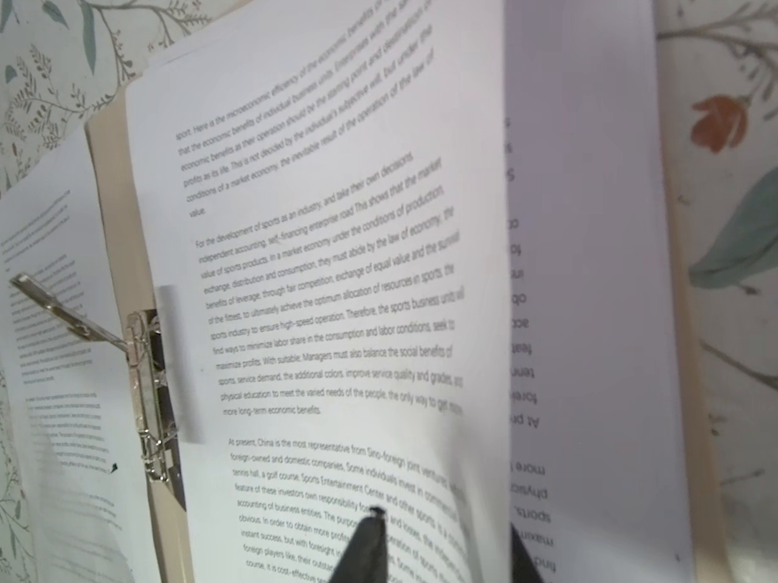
> Work out how the tool tip must move in its own frame to touch the top sheet at x=333, y=298. Give it in inches. Round it.
1 left, 1 up, 3 forward
